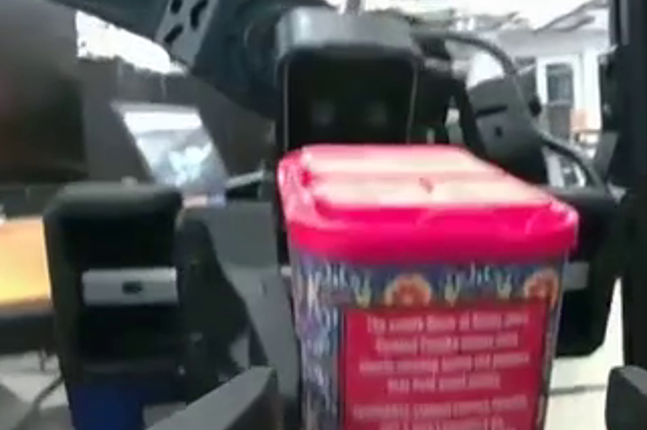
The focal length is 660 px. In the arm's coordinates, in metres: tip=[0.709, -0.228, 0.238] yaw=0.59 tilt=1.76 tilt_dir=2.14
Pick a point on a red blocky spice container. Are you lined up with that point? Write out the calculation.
Red blocky spice container: at (431, 243)
Going straight down, the gripper lands at: (446, 392)
Offset right in the picture ≈ -0.001 m
Offset up in the picture ≈ -0.004 m
Picture right, in the arm's axes = (cos(yaw), sin(yaw)) = (cos(0.59), sin(0.59)) = (0.831, 0.556)
Picture up, in the arm's axes = (-sin(yaw), cos(yaw)) = (-0.556, 0.831)
Move = offset right * picture right + offset up * picture up = -0.001 * (0.831, 0.556) + (-0.004) * (-0.556, 0.831) = (0.001, -0.004) m
Goal = tip + move = (0.709, -0.228) + (0.001, -0.004) = (0.710, -0.232) m
Length of the move = sqrt(0.001^2 + (-0.004)^2) = 0.004 m
Lined up (within 0.02 m)? 0.004 < 0.02, so yes
